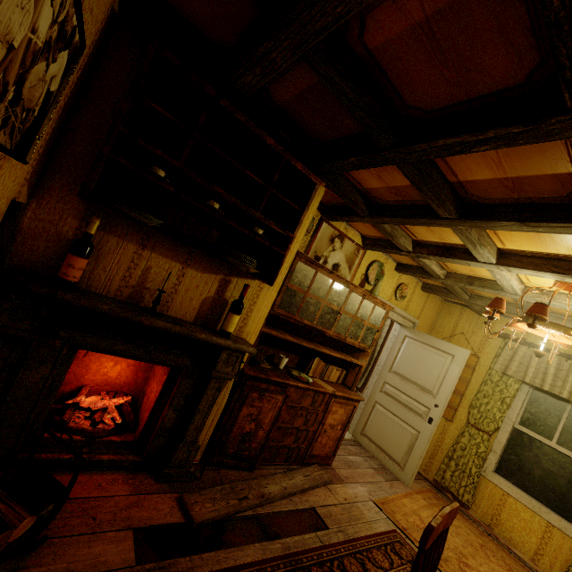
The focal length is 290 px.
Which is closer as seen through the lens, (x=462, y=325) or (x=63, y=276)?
(x=63, y=276)

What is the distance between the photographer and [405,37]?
1.18 metres

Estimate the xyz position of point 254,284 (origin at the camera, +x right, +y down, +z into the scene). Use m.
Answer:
(-0.28, -0.01, 2.54)

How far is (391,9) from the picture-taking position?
3.60ft

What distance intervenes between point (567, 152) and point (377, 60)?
99cm

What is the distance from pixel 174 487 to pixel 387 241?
132 inches

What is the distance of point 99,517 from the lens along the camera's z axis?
1792 mm

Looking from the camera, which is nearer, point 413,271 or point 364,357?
point 364,357

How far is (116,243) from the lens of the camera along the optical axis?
1.92 m

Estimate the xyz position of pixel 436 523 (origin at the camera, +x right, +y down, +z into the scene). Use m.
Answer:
(0.68, 1.08, 1.30)

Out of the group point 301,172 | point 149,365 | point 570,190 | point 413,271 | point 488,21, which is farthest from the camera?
point 413,271

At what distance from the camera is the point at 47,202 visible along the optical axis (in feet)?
5.54

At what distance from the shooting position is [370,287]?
166 inches

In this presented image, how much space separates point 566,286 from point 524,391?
2257 millimetres

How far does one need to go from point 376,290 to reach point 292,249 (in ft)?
5.61

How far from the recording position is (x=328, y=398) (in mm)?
3365

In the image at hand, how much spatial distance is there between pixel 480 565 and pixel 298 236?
13.0 feet

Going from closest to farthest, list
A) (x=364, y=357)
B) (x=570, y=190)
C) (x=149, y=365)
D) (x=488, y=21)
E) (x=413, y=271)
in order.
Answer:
(x=488, y=21) < (x=570, y=190) < (x=149, y=365) < (x=364, y=357) < (x=413, y=271)

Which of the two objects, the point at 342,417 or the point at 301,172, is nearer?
the point at 301,172

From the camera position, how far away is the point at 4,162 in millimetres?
1070

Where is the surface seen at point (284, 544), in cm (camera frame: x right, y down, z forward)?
(-1, 200, 221)

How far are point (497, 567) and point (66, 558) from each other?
13.8ft

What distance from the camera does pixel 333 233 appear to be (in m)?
3.61
